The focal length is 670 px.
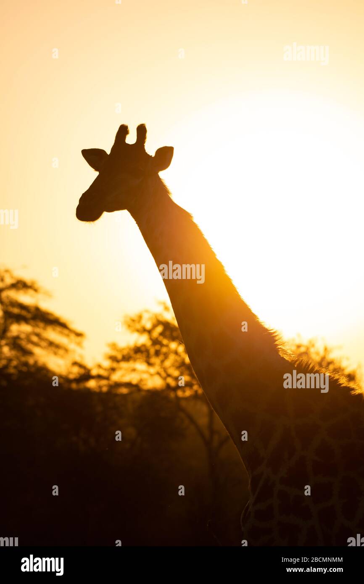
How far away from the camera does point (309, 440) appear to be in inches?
217

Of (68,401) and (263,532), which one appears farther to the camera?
(68,401)

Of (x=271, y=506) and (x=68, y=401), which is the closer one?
(x=271, y=506)

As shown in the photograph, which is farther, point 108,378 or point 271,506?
point 108,378

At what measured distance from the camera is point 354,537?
5.10 meters

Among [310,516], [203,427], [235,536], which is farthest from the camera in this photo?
[203,427]

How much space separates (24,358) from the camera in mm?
37562

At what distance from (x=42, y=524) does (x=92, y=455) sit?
435 cm

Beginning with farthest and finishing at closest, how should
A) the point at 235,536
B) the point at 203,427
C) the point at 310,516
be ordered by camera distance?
the point at 203,427 > the point at 235,536 > the point at 310,516

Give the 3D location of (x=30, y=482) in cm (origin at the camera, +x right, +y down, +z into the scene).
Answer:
(-819, 1028, 3606)

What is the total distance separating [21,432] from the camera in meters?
36.2

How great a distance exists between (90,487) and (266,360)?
32.3 metres

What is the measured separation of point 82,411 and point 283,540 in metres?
32.7

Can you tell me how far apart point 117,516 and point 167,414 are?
19.8 ft

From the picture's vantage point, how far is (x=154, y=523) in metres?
37.6

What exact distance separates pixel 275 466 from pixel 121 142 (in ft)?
13.3

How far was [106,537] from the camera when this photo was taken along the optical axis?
35281mm

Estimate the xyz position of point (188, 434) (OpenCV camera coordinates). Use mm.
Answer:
(380, 8908, 41750)

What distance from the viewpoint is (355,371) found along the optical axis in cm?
2889

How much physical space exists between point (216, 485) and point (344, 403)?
29379mm

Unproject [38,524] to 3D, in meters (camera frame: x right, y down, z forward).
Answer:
(-7.60, 12.34, 35.41)

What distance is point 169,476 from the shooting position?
1505 inches

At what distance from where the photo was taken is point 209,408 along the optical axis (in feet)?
113
